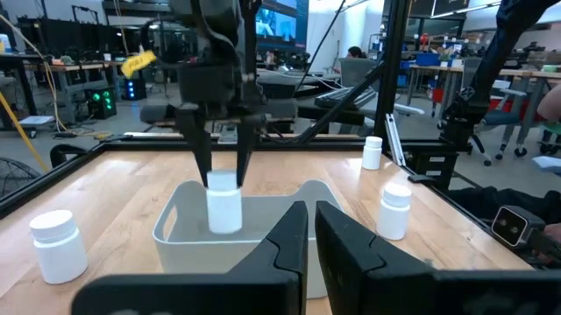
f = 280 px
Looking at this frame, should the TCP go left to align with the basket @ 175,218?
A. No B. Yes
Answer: B
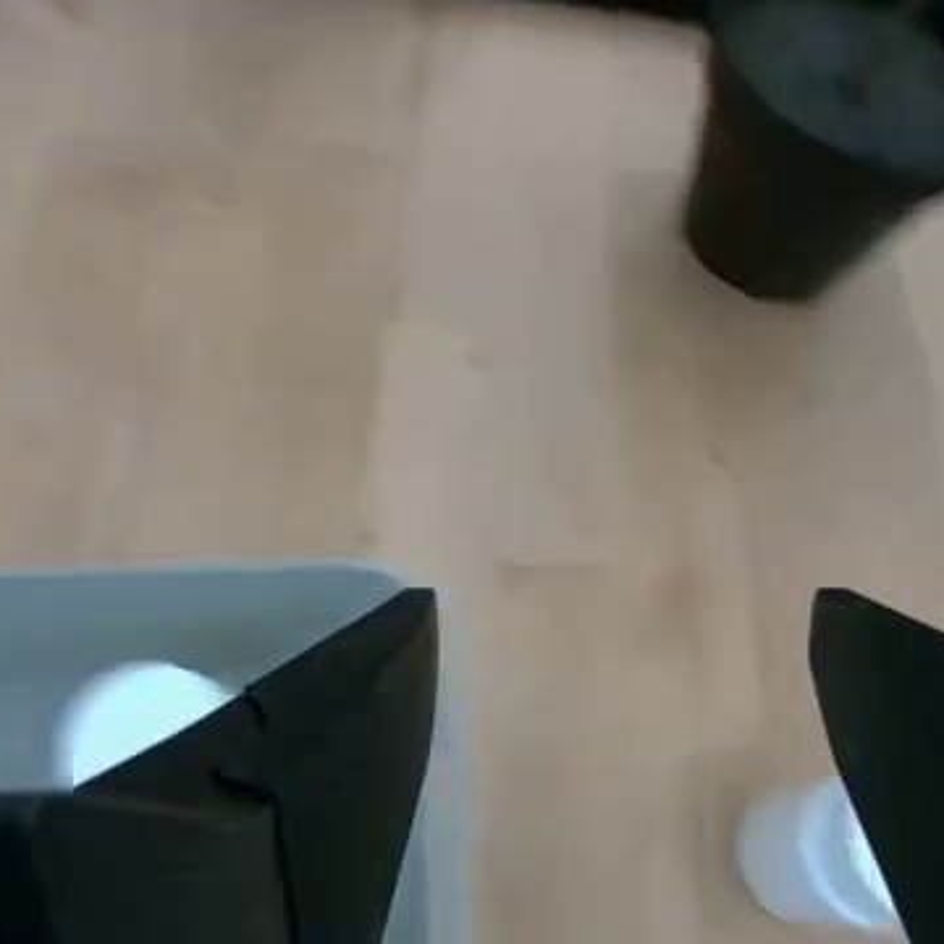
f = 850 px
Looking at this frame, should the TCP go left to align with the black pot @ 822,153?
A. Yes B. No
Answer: B
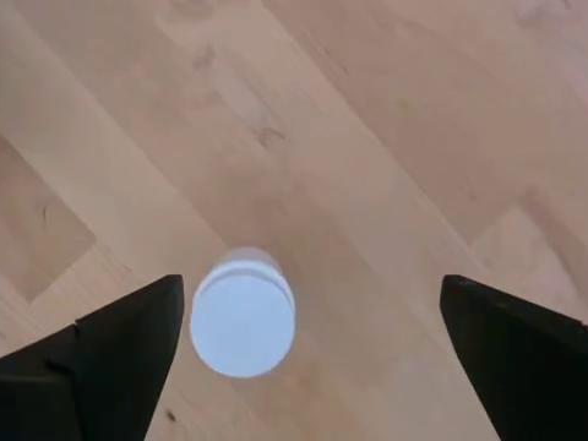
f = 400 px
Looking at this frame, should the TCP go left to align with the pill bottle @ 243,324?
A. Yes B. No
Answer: A
